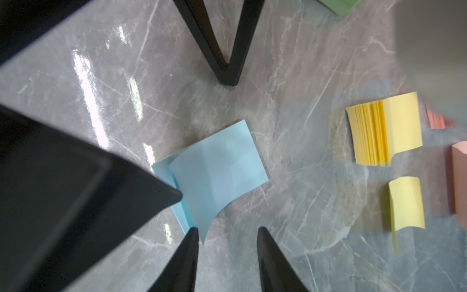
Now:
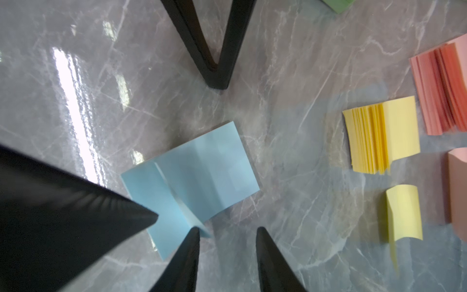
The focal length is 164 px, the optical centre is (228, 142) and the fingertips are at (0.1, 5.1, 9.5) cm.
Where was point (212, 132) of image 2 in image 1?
[225, 129]
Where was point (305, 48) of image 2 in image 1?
[310, 51]
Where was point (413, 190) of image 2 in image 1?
[416, 182]
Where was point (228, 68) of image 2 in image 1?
[238, 66]
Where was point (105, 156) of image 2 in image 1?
[135, 151]
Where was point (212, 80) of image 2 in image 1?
[224, 79]
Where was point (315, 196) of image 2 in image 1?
[320, 186]
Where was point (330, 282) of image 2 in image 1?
[335, 266]
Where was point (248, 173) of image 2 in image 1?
[257, 166]
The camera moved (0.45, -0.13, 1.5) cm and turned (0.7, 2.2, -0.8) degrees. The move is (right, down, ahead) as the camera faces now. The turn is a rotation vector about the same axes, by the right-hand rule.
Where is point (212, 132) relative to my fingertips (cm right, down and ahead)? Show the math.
In image 1: (225, 129)
Lens distortion: small
Corrected for the turn = (225, 129) rotated by (-0.7, -2.2, 0.8) degrees = (219, 131)
Disparity in x = 219 − 212 = 7 px, too small to triangulate
Estimated depth ≈ 11.4 cm
Right of the camera = (x − centre x) × depth ÷ focal length = (212 − 228) × 11.4 ÷ 164 = -1.1 cm
Down from the camera = (y − centre y) × depth ÷ focal length = (132 − 142) × 11.4 ÷ 164 = -0.7 cm
Offset = (right, down, depth) − fingertips = (-1.1, -0.7, 11.4) − (0.1, 5.1, 9.5) = (-1.2, -5.8, 1.9) cm
Between the fingers? no
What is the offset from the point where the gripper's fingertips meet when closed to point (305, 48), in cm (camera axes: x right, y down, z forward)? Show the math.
In image 1: (310, 51)
Lens distortion: small
Corrected for the turn = (310, 51) rotated by (-0.7, -2.2, 0.8) degrees = (303, 56)
Disparity in y = 56 − 48 = 8 px, too small to triangulate
Estimated depth ≈ 13.7 cm
Right of the camera ≈ 6.5 cm
Down from the camera ≈ -7.3 cm
Offset = (right, down, depth) − fingertips = (6.5, -7.3, 13.7) − (0.1, 5.1, 9.5) = (6.4, -12.4, 4.2) cm
Between the fingers? no
